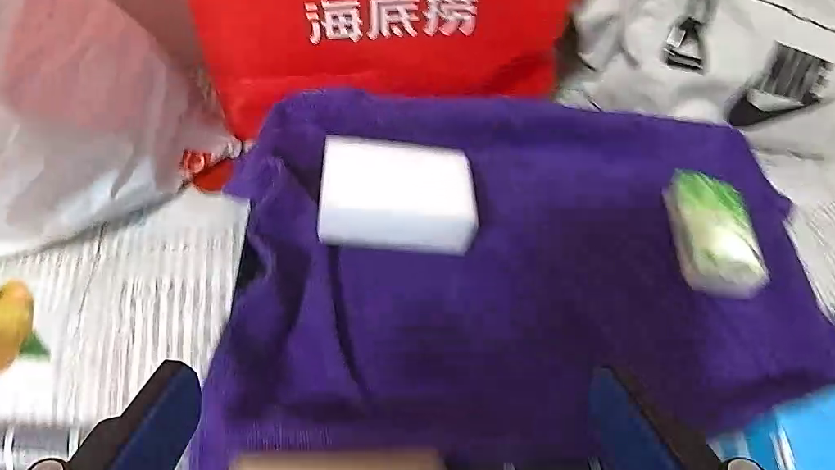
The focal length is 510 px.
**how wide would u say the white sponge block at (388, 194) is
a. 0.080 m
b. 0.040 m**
a.

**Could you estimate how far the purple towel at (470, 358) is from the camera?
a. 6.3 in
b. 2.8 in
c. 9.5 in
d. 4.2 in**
c.

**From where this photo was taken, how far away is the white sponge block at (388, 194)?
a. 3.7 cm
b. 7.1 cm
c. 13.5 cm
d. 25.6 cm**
d.

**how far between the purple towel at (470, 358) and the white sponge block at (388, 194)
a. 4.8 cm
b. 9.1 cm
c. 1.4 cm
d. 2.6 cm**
b.

